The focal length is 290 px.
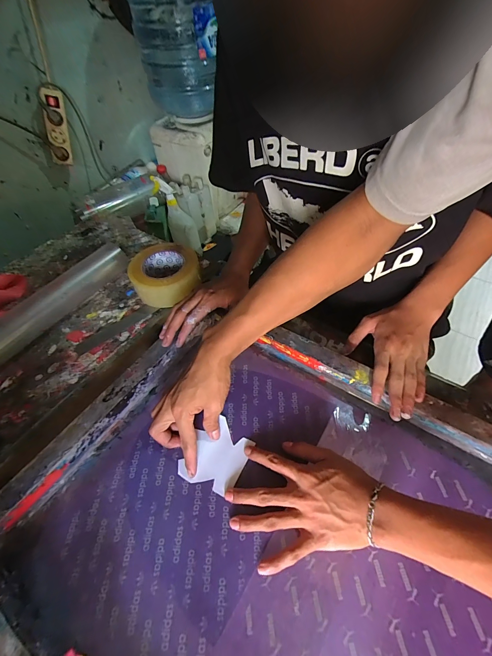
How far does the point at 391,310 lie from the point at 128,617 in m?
0.49

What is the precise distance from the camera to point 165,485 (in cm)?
35.5

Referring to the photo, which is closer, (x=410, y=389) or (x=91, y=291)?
(x=410, y=389)

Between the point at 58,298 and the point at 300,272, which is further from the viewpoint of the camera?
the point at 58,298

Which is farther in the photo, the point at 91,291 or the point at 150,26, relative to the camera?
the point at 150,26

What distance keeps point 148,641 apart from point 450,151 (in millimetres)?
492

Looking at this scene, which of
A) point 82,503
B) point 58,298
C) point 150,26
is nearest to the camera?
point 82,503

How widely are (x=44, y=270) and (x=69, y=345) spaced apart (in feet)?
0.70

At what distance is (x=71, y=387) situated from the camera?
43.7 cm

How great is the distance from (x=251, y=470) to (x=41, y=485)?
0.794 ft

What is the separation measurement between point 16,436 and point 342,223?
493 millimetres

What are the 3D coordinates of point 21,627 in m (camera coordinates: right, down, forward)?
(-0.206, 0.275, 0.263)

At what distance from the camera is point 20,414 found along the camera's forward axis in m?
0.41

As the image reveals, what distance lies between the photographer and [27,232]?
0.80 m

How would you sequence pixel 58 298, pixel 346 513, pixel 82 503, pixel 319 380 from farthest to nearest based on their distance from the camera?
pixel 58 298
pixel 319 380
pixel 82 503
pixel 346 513

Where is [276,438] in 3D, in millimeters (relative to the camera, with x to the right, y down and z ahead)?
(41, 150, 388)

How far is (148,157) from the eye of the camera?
0.98 meters

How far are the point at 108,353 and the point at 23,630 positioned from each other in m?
0.32

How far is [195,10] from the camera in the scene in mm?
648

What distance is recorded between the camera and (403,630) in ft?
0.90

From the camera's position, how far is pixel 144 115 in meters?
0.86

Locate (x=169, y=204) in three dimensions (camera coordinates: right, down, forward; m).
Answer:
(-0.227, -0.369, 0.856)

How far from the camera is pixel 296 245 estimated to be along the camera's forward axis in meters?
0.32
